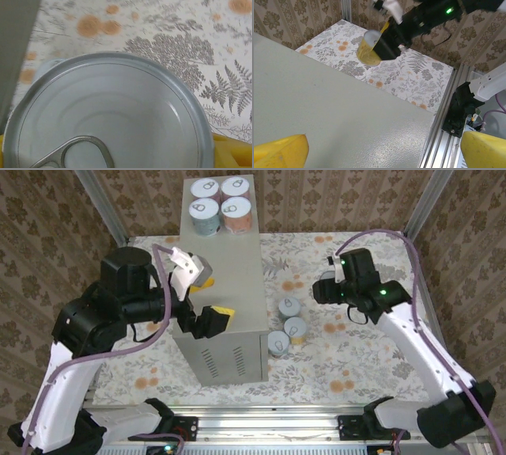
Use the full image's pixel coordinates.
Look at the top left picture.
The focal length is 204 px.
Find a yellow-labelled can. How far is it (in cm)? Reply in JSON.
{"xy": [107, 119], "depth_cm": 7.4}
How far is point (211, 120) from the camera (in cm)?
31.6
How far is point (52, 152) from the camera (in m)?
0.072
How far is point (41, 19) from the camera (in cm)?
39.6
